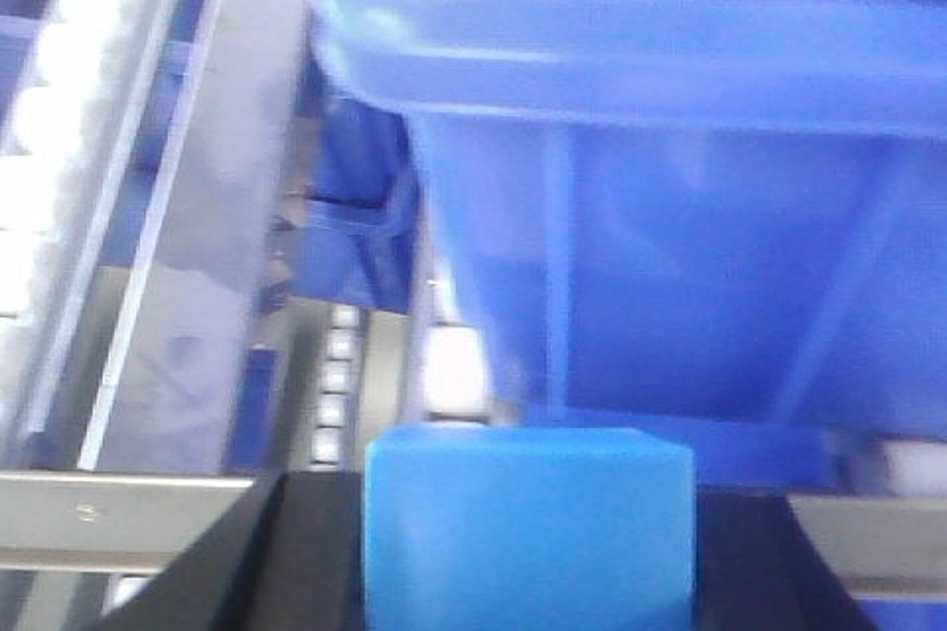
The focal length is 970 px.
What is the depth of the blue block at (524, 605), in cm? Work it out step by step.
Physical size ≈ 3.3 cm
Edge pixels: (365, 605), (691, 605)
Apparent size = 691 - 365 = 326 px
Distance = focal length * physical size / apparent size = 970 * 3.3 / 326 = 9.8 cm
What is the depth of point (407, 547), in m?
0.098
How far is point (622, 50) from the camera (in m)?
0.167
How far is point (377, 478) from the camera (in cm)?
9.8
